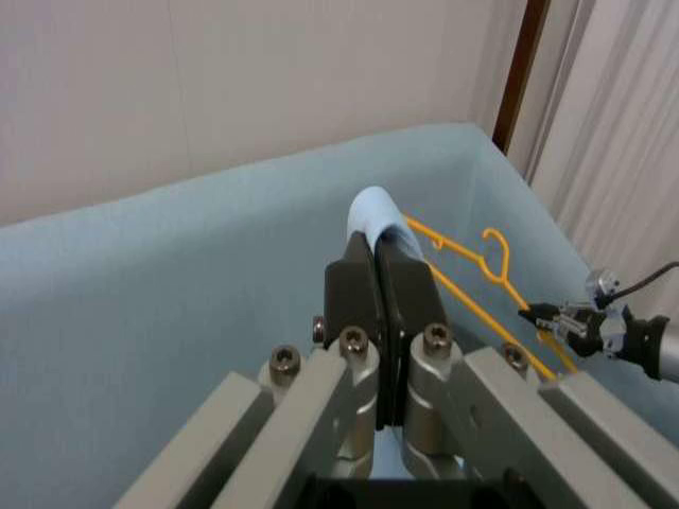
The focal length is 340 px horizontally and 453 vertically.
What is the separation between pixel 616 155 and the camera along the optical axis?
983 millimetres

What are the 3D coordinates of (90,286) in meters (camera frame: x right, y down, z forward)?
(-0.319, 0.031, 0.445)

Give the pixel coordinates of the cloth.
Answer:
(377, 212)

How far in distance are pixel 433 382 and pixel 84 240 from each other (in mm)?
494

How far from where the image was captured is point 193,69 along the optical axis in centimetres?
52.1

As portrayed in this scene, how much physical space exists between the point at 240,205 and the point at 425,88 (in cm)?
50.3

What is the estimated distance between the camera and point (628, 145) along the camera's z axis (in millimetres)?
955

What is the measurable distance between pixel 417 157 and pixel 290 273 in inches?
12.70

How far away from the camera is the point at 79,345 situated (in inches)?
18.01

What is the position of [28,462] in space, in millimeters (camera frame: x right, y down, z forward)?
(-430, 218, 479)

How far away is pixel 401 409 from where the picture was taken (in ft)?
0.342

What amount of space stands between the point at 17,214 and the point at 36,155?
74 millimetres

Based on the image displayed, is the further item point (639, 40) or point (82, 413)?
point (639, 40)

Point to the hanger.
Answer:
(498, 279)

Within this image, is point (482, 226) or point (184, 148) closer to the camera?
point (184, 148)

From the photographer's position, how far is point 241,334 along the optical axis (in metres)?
0.592

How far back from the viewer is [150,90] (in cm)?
49.9

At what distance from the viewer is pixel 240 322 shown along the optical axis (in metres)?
0.582

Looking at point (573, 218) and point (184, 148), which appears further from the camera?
point (573, 218)
